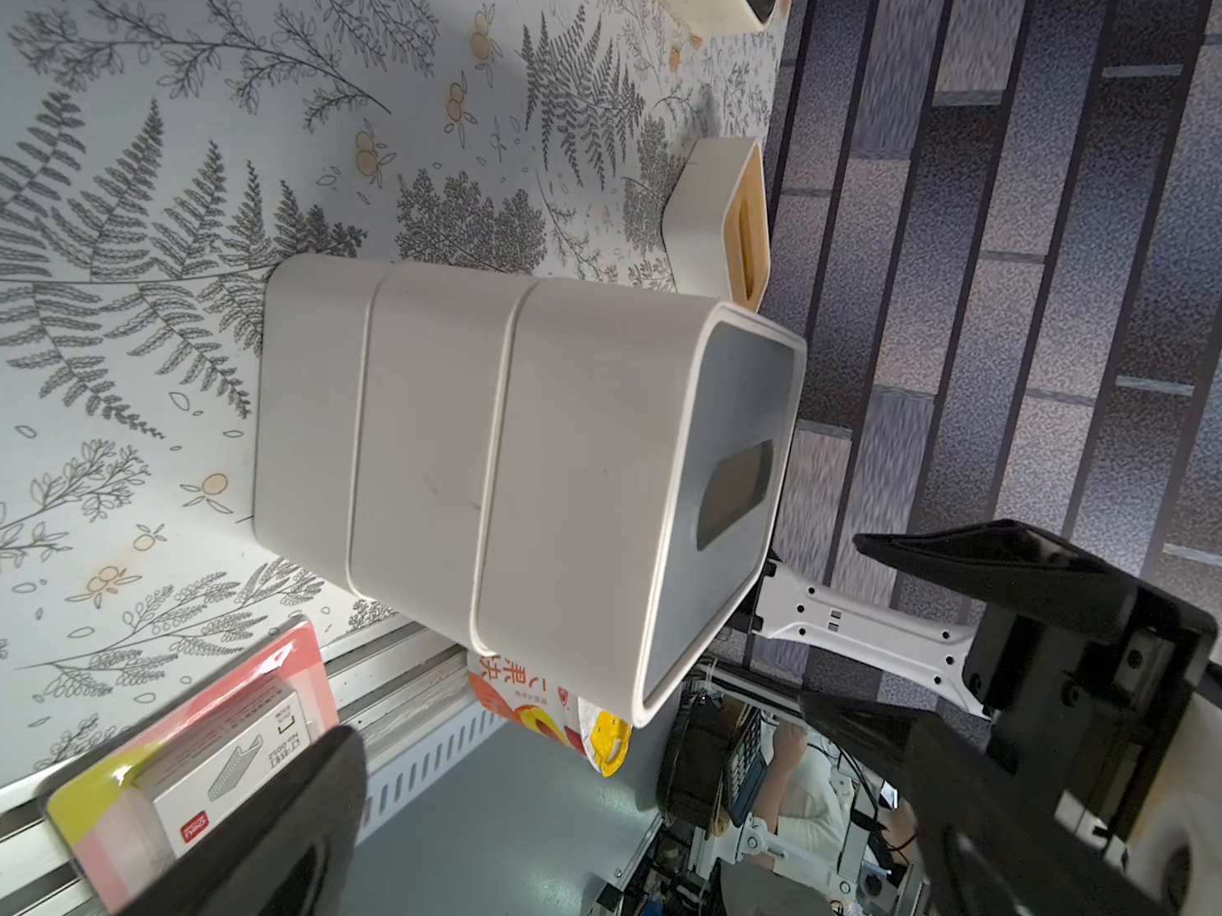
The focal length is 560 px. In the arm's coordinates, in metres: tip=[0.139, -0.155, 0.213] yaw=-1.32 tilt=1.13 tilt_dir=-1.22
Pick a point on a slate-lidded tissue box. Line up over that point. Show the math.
Slate-lidded tissue box: at (524, 442)
Spot straight below the gripper: (57, 495)
Gap right in the picture ≈ 0.062 m
Gap up in the picture ≈ 0.017 m
Picture right, in the arm's axes = (cos(yaw), sin(yaw)) = (cos(-1.32), sin(-1.32)) = (0.248, -0.969)
Picture up, in the arm's axes = (-sin(yaw), cos(yaw)) = (0.969, 0.248)
Move = gap right × picture right + gap up × picture up = 0.062 × (0.248, -0.969) + 0.017 × (0.969, 0.248) = (0.032, -0.056) m
New position = tip + move = (0.139, -0.155) + (0.032, -0.056) = (0.171, -0.211) m
Length of the move = √(0.032² + (-0.056)²) = 0.064 m
Lined up before moving (within 0.02 m)? 0.064 ≥ 0.02, so no
